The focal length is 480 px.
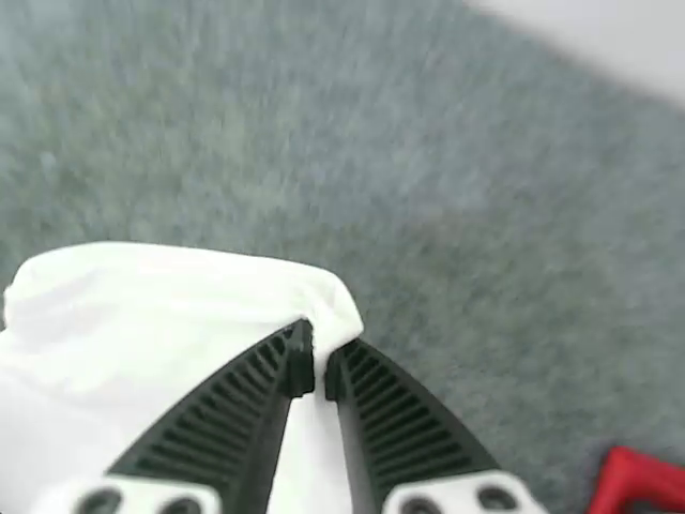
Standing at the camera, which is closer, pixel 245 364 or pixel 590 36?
pixel 245 364

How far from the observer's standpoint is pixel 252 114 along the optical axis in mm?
271

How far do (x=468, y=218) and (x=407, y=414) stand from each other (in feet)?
0.652

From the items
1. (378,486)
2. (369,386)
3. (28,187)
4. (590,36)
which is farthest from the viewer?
(590,36)

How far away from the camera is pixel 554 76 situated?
0.297 meters

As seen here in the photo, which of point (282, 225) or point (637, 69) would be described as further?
point (637, 69)

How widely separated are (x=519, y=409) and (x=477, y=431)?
0.027 m

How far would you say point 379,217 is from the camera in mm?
273

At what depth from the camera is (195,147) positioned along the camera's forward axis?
0.265 metres

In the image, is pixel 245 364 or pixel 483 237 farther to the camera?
pixel 483 237

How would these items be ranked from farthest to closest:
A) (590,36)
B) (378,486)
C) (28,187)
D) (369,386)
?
(590,36)
(28,187)
(369,386)
(378,486)

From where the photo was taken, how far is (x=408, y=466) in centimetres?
8.3

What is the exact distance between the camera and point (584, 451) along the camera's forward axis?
0.268 meters

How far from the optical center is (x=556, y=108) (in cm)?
29.5

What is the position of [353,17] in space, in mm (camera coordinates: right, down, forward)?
(0, -141, 285)

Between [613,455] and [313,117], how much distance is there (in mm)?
249

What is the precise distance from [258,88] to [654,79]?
0.793 ft

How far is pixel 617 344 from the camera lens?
280mm

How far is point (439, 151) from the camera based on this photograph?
0.927 feet

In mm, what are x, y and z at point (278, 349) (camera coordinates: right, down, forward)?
(-19, 23, 123)

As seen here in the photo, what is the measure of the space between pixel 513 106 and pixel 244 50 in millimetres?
161

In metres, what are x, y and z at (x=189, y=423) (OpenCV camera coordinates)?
(-0.030, 0.031, 0.090)

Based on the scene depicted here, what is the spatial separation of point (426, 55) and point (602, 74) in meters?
0.112
